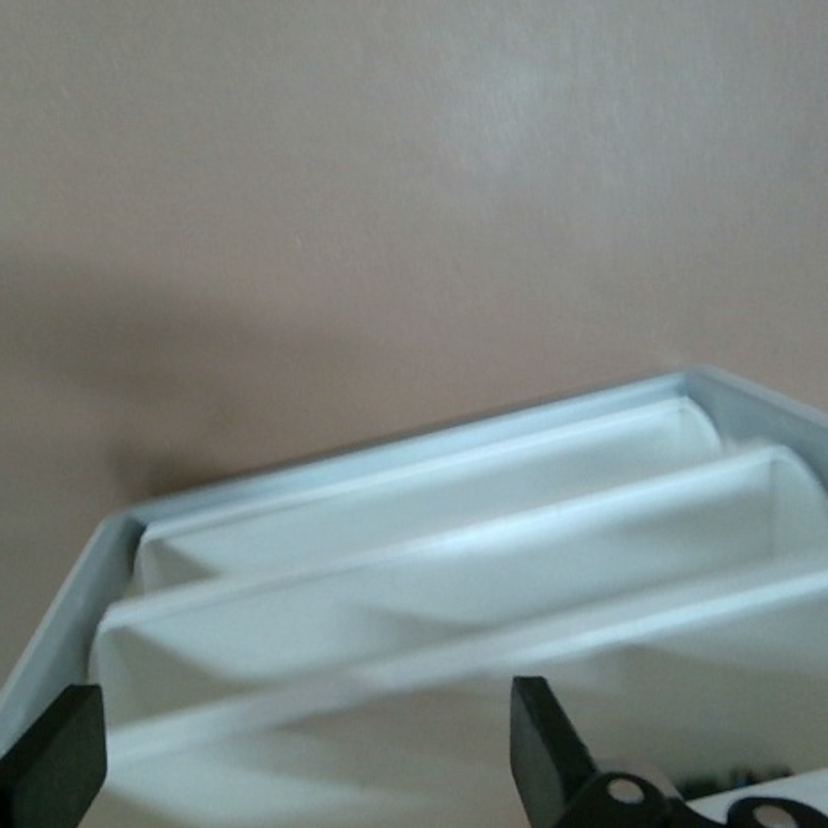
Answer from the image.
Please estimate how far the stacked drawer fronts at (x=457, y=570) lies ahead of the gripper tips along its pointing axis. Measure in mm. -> Approximately 75mm.
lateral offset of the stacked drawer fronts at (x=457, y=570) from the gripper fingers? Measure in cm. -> Right 4.5cm.
